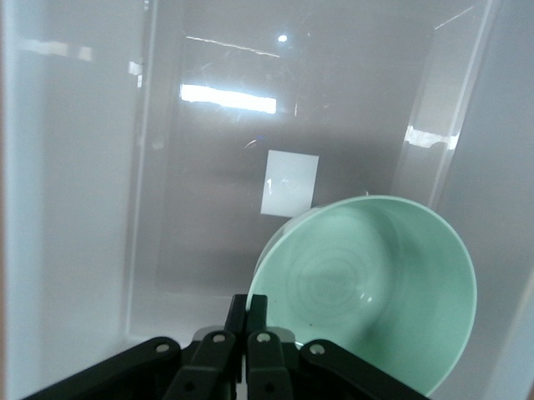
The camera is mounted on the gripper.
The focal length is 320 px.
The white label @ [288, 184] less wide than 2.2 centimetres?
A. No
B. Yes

A

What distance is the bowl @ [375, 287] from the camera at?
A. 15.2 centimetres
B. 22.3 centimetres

B

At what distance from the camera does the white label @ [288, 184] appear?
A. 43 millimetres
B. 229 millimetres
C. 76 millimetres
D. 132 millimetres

B

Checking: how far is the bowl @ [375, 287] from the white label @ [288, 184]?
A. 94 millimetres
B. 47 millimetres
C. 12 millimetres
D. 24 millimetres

A

